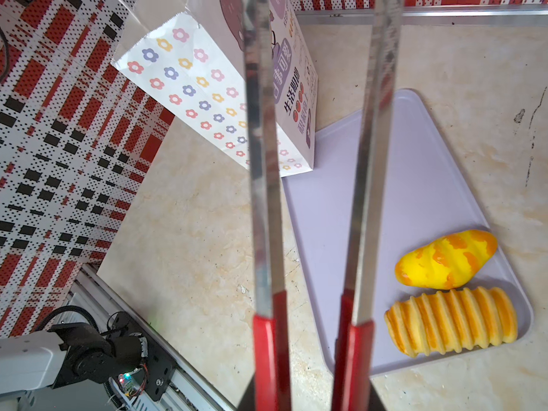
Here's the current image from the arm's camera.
How far is the yellow loaf near [452, 321] laterally from where the fingertips are?
Answer:
0.17 m right.
Teleop check — nudging the hand 0.2 m forward, would it still be short of the yellow loaf near [452, 321]?
Answer:
Nope.
If the hand keeps moving straight where it points, how far until the fingertips are level with the lilac tray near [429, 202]?
Answer:
0.28 m.
